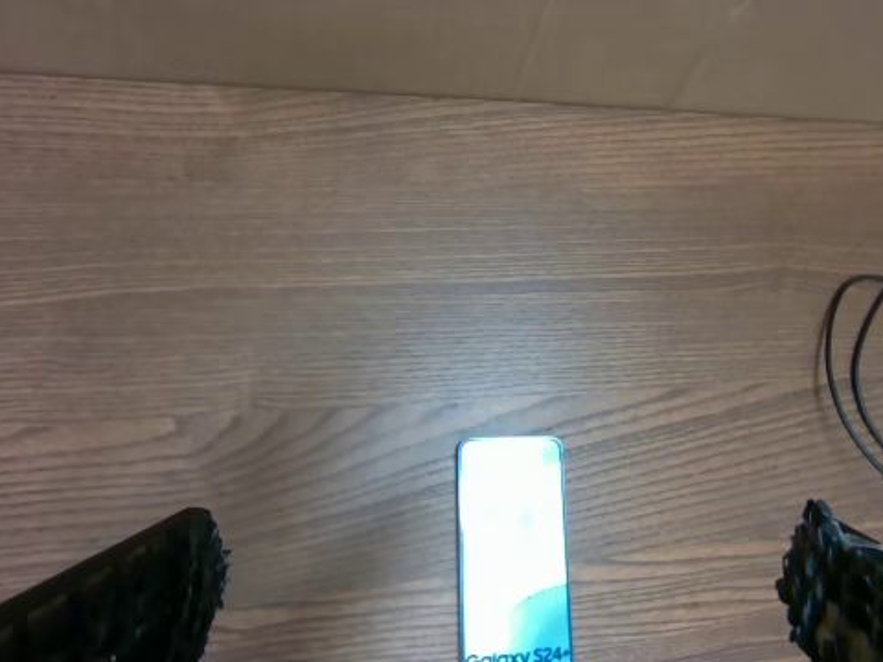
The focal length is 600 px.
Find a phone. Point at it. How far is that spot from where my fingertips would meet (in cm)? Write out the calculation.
Where the fingertips would meet: at (509, 543), depth ≈ 9.5 cm
Phone: at (510, 495), depth ≈ 42.0 cm
Ahead = object depth - fingertip depth = 42.0 - 9.5 = 32.5 cm
Right of the fingertips ≈ -0.2 cm
Down from the fingertips ≈ 8.1 cm
Straight-line distance = sqrt(ahead^2 + right^2 + down^2) = sqrt(32.5^2 + (-0.2)^2 + 8.1^2) = 33.5 cm
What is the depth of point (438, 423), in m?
0.429
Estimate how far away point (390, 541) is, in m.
0.402
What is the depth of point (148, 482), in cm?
37.8
